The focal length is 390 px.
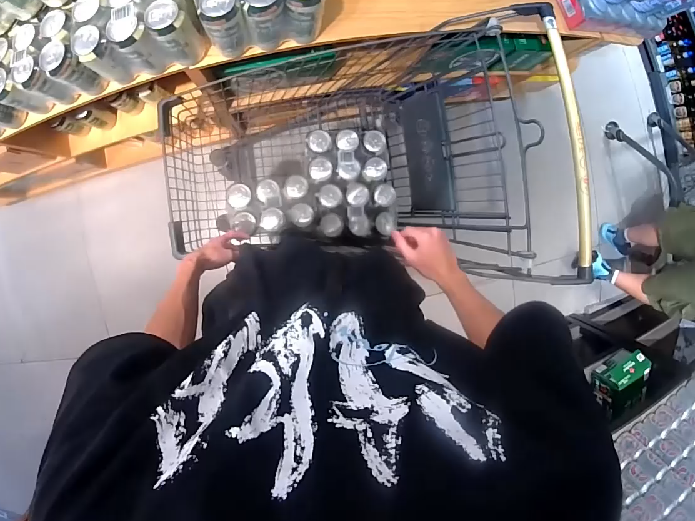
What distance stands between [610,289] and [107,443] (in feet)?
6.721

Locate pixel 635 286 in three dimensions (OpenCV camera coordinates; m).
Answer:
(1.173, 0.116, 1.210)

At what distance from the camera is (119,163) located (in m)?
1.180

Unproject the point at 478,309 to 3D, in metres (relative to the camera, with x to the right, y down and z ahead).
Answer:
(0.211, 0.078, 0.584)

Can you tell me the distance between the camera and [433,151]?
0.807 m

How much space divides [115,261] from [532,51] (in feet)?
4.953

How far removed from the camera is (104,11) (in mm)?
413

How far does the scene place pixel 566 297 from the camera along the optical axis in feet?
5.317

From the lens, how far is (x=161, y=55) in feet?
1.647

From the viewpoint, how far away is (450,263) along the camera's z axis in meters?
0.662

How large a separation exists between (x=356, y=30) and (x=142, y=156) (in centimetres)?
92.9

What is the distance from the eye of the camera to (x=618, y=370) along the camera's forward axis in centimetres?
109.0

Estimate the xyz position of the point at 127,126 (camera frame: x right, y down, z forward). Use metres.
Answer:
(-0.605, -0.379, 0.897)

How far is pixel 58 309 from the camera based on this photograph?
123.9cm

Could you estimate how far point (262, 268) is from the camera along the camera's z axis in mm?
561

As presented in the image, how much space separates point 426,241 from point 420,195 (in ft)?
0.821
